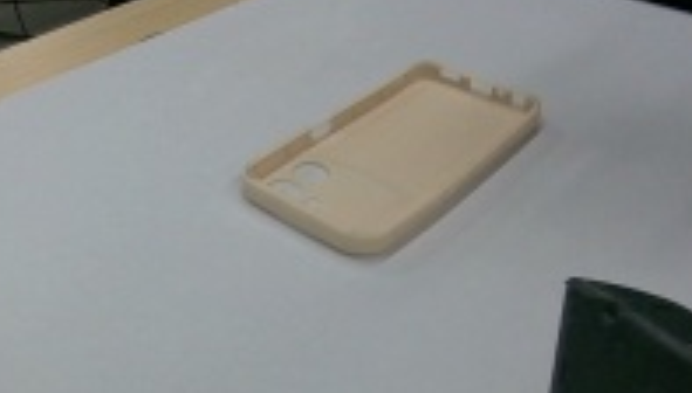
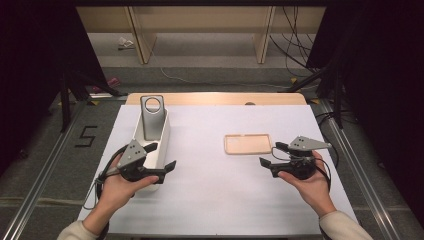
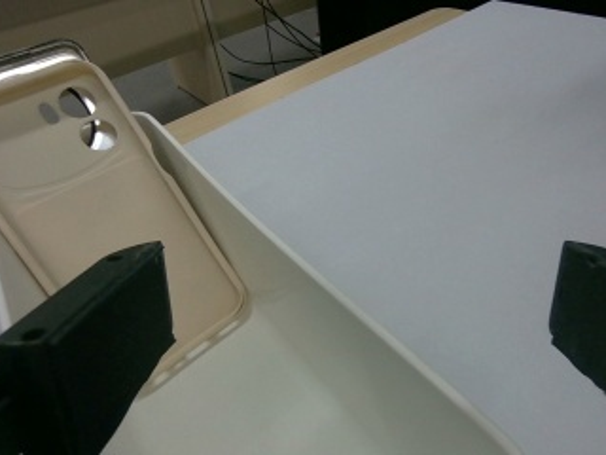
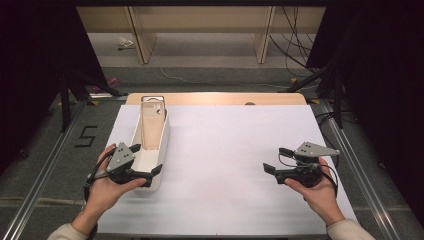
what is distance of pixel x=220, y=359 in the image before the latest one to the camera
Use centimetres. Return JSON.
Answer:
{"estimate_cm": 23}
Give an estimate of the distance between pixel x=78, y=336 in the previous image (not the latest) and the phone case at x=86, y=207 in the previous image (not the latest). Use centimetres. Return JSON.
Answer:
{"estimate_cm": 18}
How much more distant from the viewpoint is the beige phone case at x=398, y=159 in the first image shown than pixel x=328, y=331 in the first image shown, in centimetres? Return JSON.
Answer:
{"estimate_cm": 11}
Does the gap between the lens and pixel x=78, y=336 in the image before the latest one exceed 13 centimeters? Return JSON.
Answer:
{"estimate": false}
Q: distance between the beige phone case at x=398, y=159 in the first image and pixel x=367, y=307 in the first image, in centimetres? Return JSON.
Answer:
{"estimate_cm": 11}
